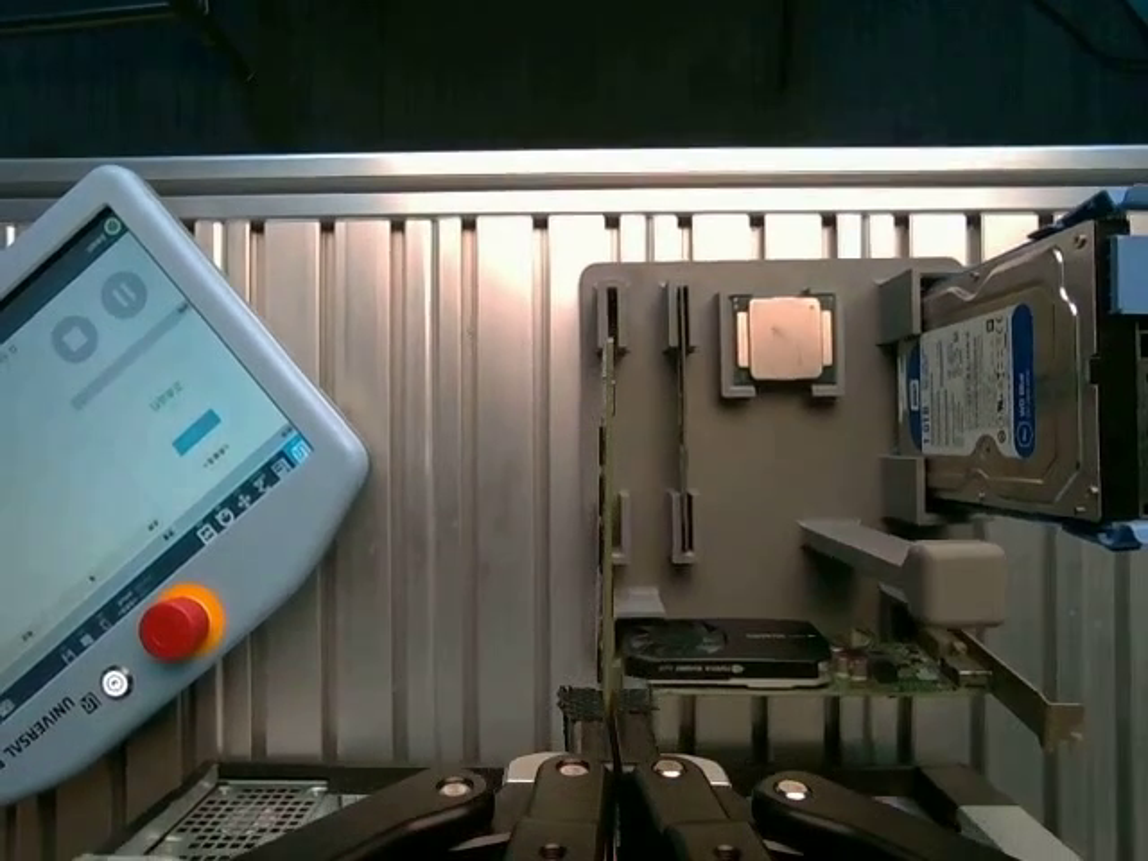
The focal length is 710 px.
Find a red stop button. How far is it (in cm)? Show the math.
Position in the image: (176, 623)
Edges: (139, 629), (208, 629)
Size in the image = 208 − 139 = 69 px
Actual size ≈ 3.1 cm
Depth = focal length × actual size ÷ size in the image = 710 × 3.1 ÷ 69 = 31.9 cm
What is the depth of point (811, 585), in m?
0.377
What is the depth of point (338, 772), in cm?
37.3
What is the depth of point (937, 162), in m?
0.386
